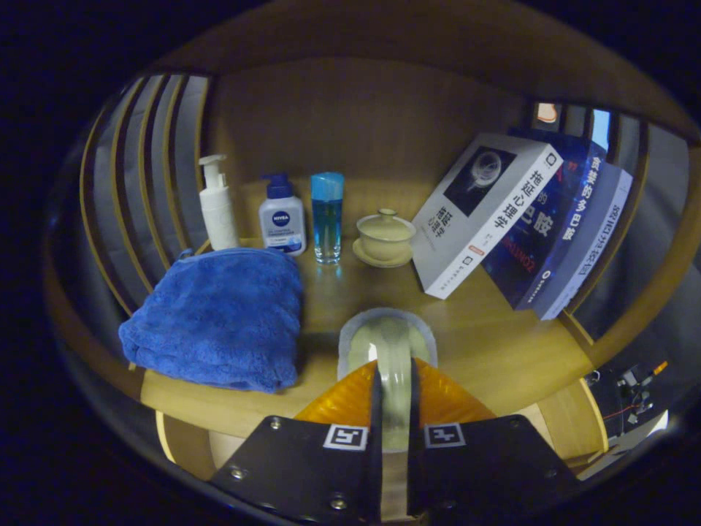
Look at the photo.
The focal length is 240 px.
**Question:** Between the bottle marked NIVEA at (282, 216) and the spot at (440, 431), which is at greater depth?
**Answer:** the bottle marked NIVEA at (282, 216)

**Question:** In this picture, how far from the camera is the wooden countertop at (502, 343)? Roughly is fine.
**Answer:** ~213 mm

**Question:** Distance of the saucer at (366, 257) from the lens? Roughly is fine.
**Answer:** ~326 mm

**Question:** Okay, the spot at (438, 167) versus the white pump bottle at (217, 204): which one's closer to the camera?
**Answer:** the white pump bottle at (217, 204)

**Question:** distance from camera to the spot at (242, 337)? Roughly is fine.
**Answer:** ~166 mm

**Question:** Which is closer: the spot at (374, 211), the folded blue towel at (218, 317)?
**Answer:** the folded blue towel at (218, 317)

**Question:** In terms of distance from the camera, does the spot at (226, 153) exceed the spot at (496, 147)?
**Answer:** yes

